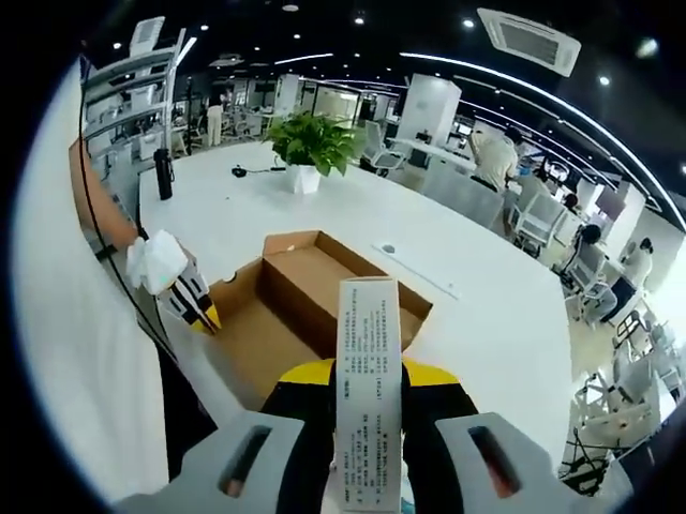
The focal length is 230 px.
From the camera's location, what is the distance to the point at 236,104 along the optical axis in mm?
4140

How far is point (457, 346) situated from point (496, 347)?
0.119 metres

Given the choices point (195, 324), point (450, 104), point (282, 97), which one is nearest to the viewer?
point (195, 324)

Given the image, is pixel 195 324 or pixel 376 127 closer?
pixel 195 324

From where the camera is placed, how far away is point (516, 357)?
419 mm

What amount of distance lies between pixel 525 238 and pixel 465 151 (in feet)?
12.026

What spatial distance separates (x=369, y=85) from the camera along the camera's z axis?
4862 mm

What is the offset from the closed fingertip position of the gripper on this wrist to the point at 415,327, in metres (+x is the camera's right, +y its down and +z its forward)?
(0.088, 0.062, 0.260)

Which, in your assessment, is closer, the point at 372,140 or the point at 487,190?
the point at 487,190

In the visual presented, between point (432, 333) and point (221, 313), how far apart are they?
42.8 cm

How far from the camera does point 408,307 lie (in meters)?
0.427

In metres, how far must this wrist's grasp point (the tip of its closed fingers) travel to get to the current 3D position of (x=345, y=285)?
0.051

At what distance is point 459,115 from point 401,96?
1588mm

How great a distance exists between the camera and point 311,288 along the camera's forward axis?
0.374 meters

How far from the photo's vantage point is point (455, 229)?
0.880 m

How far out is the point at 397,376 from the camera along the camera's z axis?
3.57 inches

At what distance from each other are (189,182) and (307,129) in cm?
68.0

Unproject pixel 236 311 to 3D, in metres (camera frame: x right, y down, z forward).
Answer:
(-0.244, 0.097, 0.390)

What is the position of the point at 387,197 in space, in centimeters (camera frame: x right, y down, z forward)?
(12.5, -29.4, 99.5)

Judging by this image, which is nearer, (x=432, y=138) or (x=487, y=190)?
(x=487, y=190)

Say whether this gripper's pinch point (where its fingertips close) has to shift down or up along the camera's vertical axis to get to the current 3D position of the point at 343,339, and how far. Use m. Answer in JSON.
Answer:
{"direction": "up", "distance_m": 0.020}

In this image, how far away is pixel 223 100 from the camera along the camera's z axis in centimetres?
382.6

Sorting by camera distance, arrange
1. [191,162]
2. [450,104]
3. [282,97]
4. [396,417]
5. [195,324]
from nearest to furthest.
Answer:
[396,417]
[195,324]
[191,162]
[450,104]
[282,97]

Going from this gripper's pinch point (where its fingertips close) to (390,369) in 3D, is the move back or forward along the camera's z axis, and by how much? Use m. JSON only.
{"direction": "back", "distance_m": 0.036}

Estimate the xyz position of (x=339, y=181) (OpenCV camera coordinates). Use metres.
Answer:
(-0.101, -0.391, 1.046)

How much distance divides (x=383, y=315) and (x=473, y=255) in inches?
29.71

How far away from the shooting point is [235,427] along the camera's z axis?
47mm
